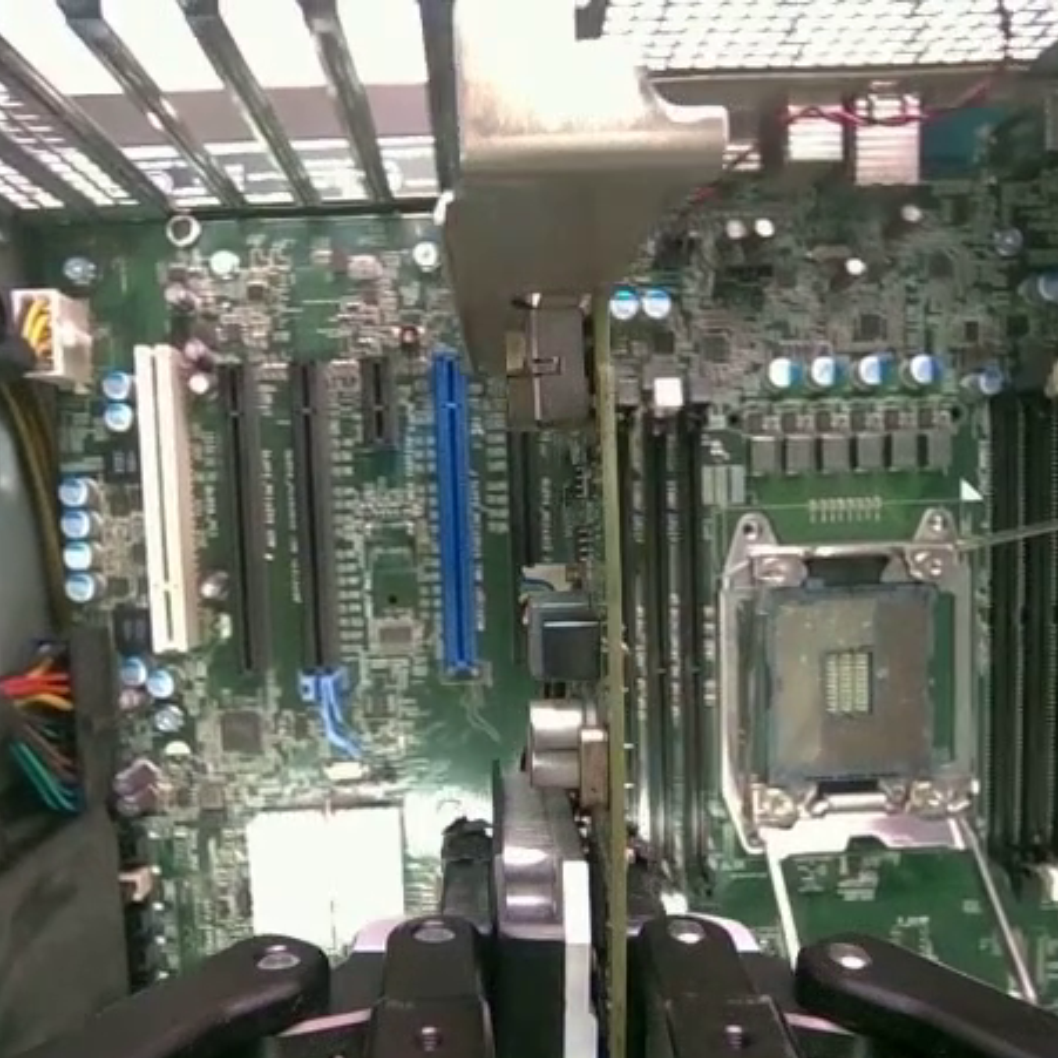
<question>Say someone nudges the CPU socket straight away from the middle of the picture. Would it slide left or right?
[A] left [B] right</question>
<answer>[B]</answer>
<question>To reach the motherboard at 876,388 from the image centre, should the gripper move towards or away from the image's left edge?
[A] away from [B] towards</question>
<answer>[A]</answer>
